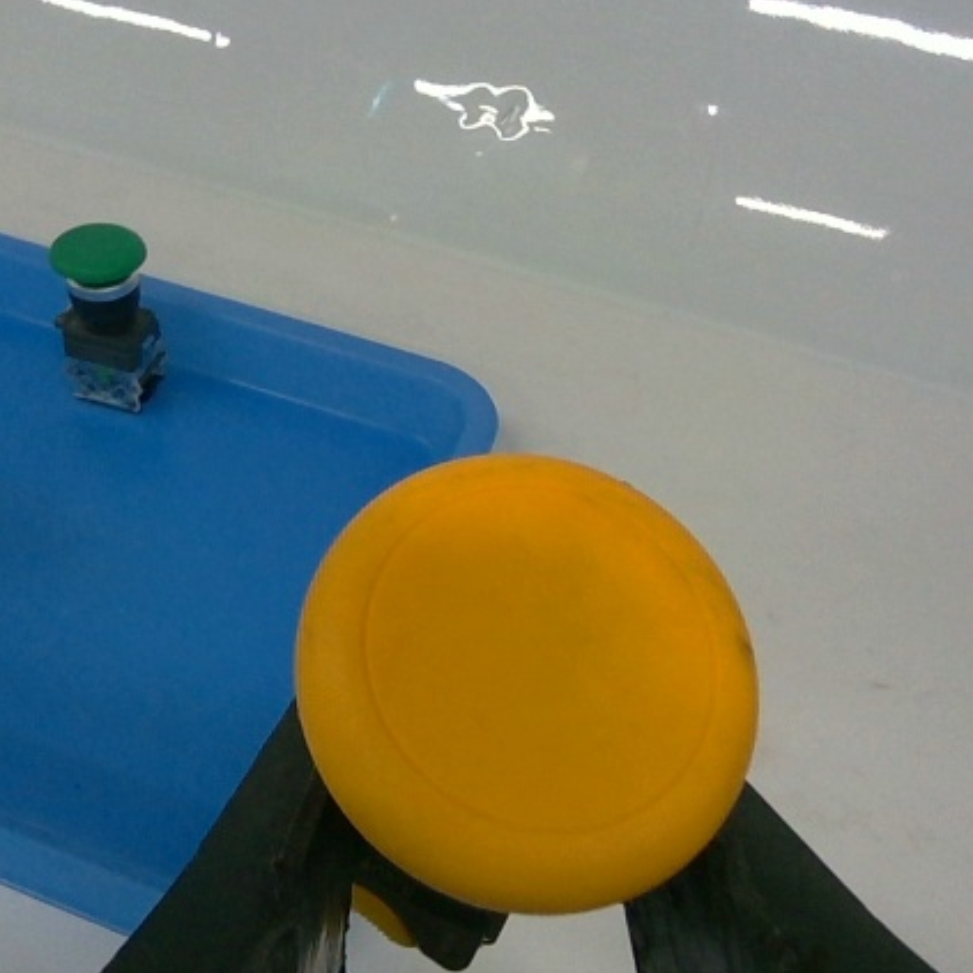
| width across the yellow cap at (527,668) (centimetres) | 3.6 |
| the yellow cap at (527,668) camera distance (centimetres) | 7.1 |
